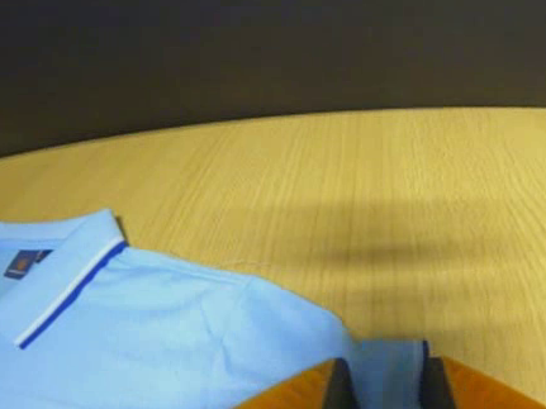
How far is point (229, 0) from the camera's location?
0.259m

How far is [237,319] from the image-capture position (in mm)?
168

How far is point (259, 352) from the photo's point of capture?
15.2 centimetres

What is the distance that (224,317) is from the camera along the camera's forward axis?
170mm

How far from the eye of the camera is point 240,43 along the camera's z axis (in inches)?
11.54

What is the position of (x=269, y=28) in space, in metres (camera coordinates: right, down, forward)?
(-0.014, -0.160, 0.278)

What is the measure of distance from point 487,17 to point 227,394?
32.7 centimetres

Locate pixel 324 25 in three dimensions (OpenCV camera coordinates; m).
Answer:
(0.030, -0.160, 0.269)

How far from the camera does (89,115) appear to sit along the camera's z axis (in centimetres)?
37.9

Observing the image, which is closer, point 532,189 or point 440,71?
point 532,189

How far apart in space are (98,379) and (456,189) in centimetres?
24.2

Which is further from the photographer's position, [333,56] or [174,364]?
[333,56]

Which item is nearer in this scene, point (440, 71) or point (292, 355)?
point (292, 355)

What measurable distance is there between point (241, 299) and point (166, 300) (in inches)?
1.66

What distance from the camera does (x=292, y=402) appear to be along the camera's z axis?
0.105 m

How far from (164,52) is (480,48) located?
272 millimetres

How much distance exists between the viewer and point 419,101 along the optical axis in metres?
0.315
